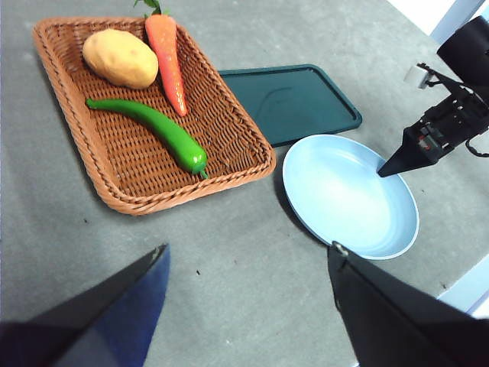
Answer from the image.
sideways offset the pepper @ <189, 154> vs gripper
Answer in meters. 0.068 m left
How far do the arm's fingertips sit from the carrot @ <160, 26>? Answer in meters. ~0.412 m
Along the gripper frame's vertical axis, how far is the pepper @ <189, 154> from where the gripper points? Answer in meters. 0.033 m down
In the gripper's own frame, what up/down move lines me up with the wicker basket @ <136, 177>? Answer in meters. 0.055 m down
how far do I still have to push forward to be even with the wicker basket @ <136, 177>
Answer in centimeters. ~24.4 cm
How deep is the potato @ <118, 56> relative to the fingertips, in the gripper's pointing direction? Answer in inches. ~12.7 in
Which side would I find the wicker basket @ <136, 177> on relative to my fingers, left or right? left
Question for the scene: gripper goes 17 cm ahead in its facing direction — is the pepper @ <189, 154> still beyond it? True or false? true
